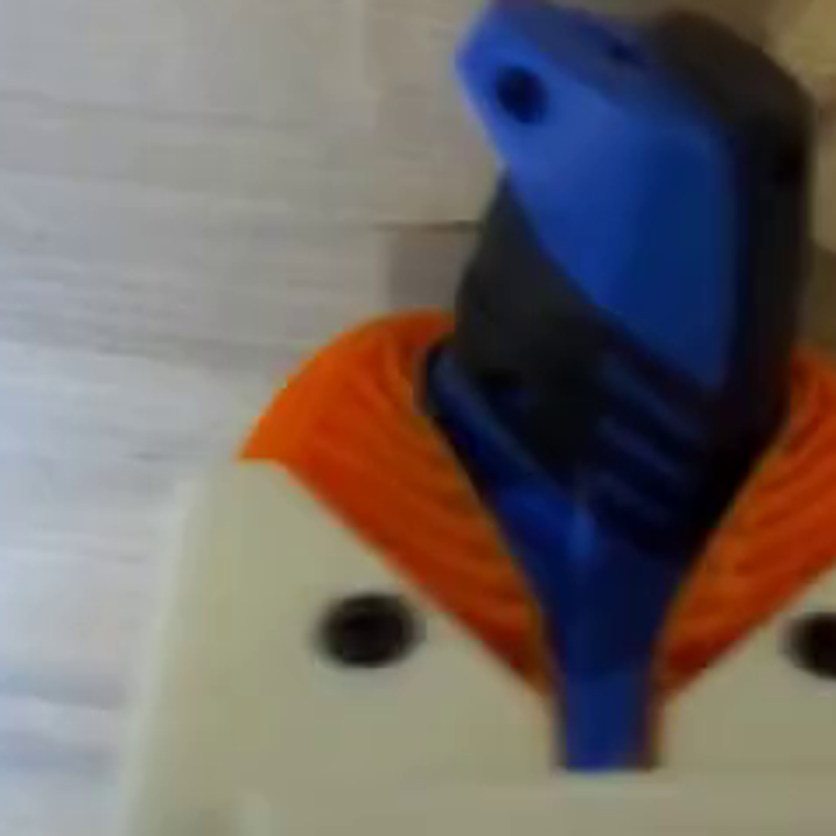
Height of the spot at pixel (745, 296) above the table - 2.2 inches.
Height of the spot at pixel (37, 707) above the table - 0.0 inches.
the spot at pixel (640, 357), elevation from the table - 2.2 inches.
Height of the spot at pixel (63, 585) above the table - 0.0 inches.
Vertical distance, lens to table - 6.9 inches.
